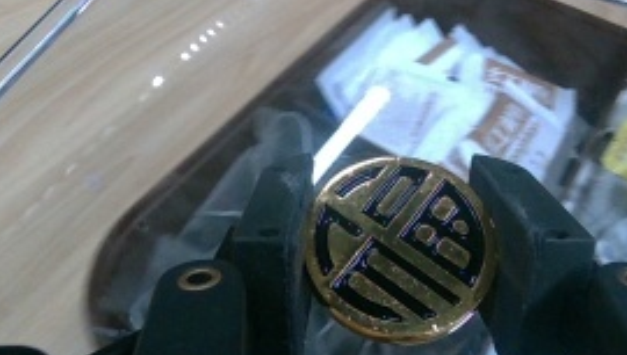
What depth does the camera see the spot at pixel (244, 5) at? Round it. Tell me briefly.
Roughly 14 inches from the viewpoint.
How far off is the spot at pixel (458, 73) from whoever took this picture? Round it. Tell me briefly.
Approximately 10 inches.
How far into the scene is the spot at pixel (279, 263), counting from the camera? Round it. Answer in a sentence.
Its depth is about 3 inches.
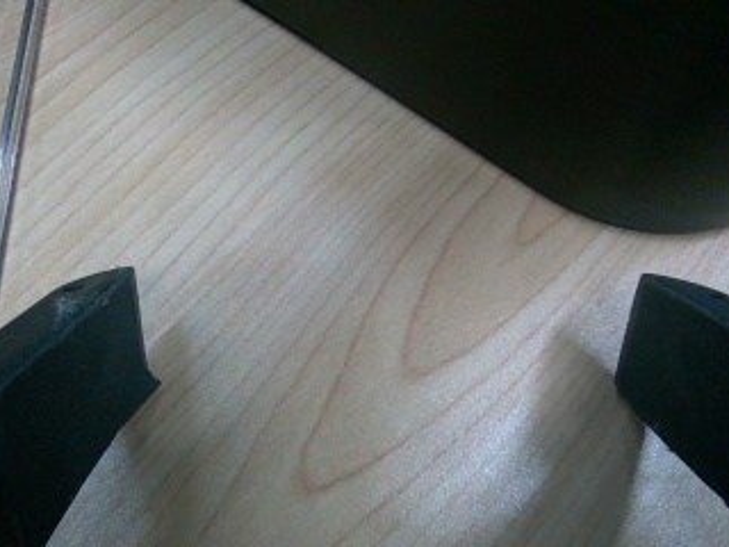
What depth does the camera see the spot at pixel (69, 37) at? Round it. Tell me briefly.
Roughly 5 inches from the viewpoint.
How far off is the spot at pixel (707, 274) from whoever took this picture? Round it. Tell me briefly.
Approximately 4 inches.
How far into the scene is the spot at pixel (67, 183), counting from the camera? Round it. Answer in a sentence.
Its depth is about 4 inches.
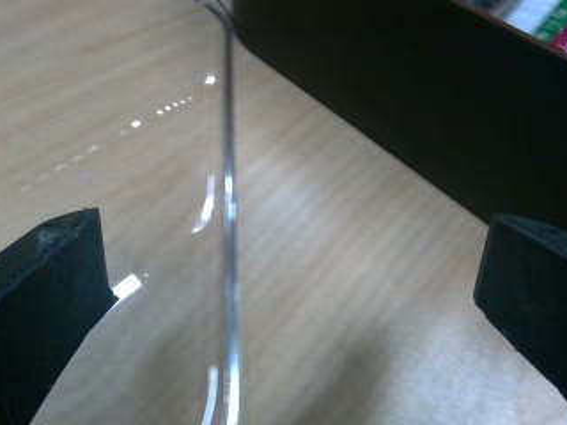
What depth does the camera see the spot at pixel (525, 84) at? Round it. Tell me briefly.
Roughly 4 inches from the viewpoint.
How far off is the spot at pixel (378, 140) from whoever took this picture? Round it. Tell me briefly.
Approximately 6 inches.
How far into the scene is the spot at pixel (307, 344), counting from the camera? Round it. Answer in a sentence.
Its depth is about 5 inches.
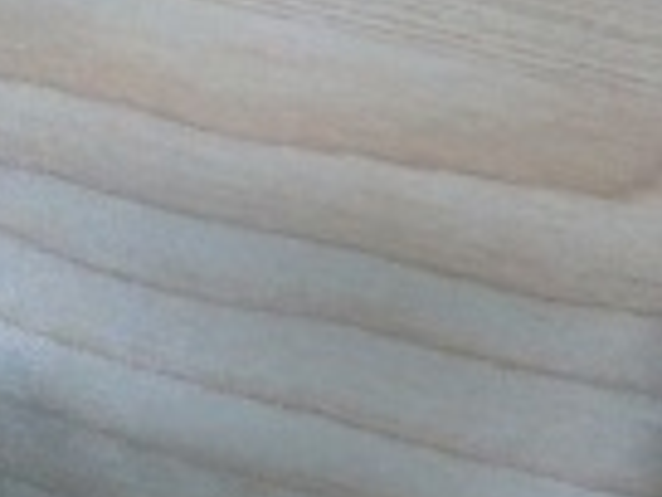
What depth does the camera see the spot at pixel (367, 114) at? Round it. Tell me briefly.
Roughly 5 inches from the viewpoint.
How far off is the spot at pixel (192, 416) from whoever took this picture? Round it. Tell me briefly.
Approximately 4 inches.
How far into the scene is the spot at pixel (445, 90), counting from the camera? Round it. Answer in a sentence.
Its depth is about 5 inches.
